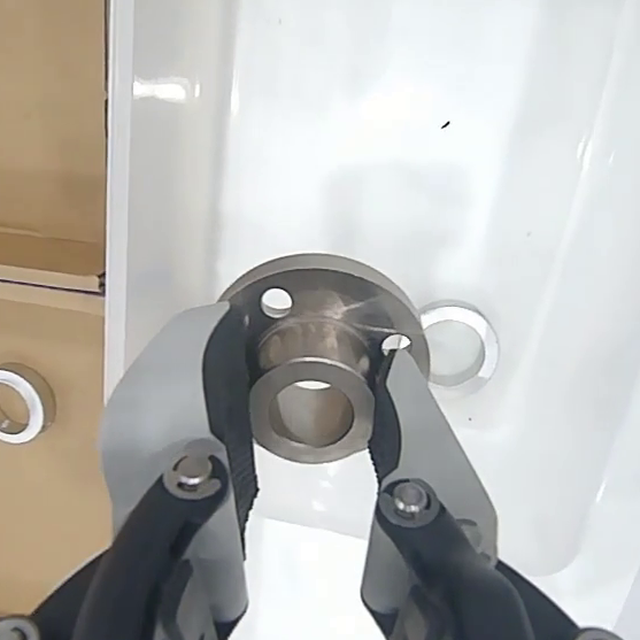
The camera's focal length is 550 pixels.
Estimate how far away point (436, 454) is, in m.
0.101
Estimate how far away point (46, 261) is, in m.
0.258
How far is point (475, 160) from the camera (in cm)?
25.7
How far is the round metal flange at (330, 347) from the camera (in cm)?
13.5
